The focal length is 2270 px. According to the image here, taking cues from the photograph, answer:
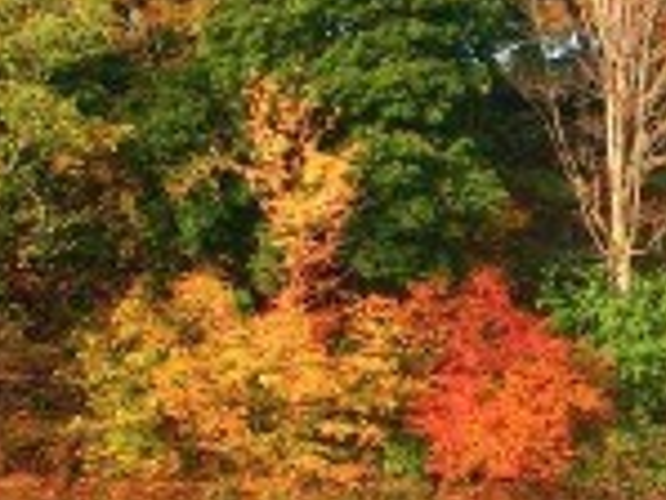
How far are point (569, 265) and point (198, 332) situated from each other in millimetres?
7684

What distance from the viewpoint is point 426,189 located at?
3810 cm

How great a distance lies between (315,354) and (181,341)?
94.1 inches

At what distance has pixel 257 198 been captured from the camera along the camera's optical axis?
38876mm

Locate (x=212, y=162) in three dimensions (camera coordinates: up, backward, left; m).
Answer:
(1.42, -37.94, 1.93)

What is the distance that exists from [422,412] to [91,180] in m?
6.67

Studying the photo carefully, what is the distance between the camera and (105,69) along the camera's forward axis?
38844 millimetres

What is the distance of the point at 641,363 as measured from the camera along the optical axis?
38597 millimetres

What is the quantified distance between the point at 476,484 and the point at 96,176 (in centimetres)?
809

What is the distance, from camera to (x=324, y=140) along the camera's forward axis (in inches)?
1508

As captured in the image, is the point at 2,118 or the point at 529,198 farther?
the point at 529,198

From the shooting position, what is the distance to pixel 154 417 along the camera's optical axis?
1454 inches

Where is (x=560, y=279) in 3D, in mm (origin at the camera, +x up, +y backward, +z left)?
(-533, -41628, -4151)

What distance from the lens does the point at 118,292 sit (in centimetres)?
3909

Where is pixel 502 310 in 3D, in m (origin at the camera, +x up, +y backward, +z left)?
(-1.02, -38.51, -2.85)

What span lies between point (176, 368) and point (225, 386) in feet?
2.75

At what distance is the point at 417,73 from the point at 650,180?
882 centimetres

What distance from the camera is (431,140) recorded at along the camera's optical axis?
125ft

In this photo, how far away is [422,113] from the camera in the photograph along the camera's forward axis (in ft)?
125
